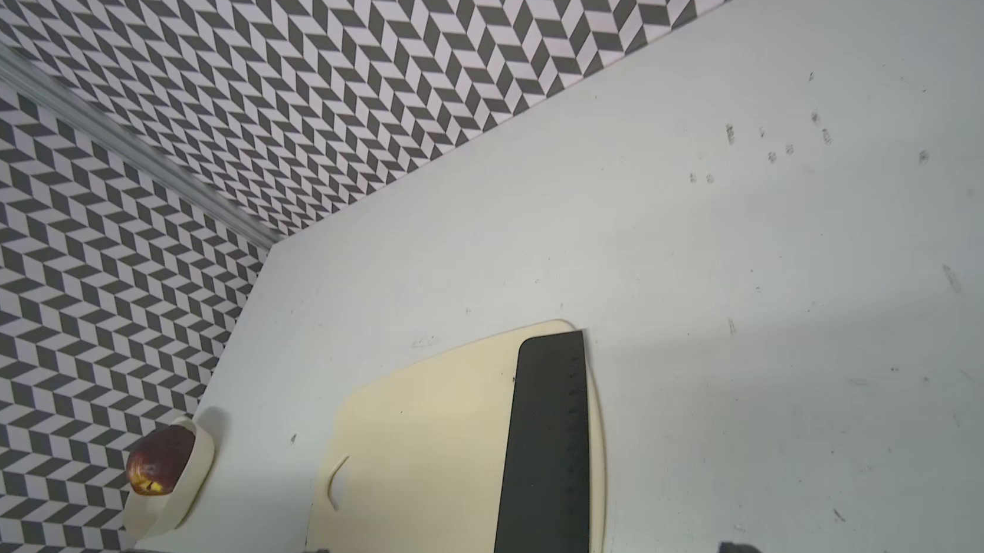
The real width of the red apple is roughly 0.073 meters.
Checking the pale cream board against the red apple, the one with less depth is the pale cream board.
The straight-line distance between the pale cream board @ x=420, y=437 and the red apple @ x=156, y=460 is 0.422 meters.
